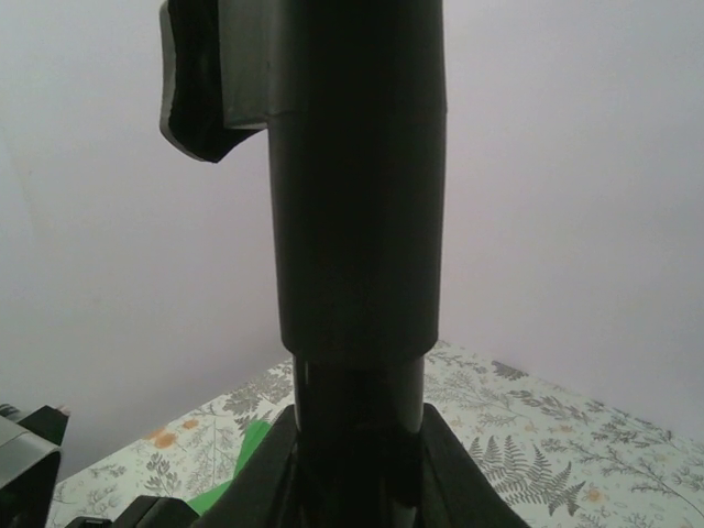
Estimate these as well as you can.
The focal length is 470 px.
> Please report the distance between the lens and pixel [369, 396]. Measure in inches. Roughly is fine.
3 in
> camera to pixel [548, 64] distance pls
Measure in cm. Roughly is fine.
50 cm
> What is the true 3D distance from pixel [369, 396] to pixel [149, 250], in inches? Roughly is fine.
26 in
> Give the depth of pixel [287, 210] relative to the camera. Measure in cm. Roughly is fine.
7 cm
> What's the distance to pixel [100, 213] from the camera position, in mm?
617 mm
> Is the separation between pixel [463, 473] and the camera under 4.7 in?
yes
